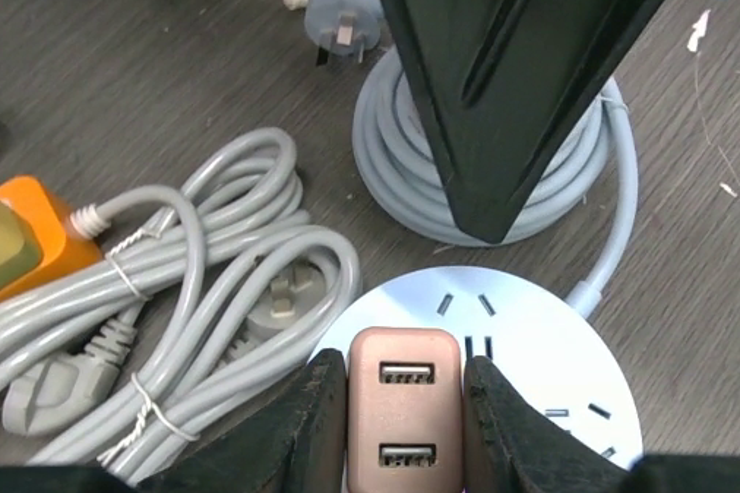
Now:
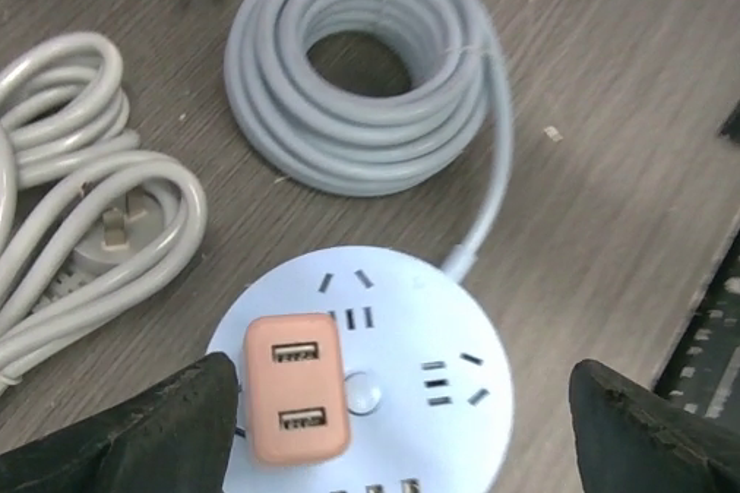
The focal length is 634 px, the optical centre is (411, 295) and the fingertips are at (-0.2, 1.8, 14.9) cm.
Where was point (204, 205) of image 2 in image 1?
[356, 271]
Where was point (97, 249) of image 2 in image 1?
[266, 316]
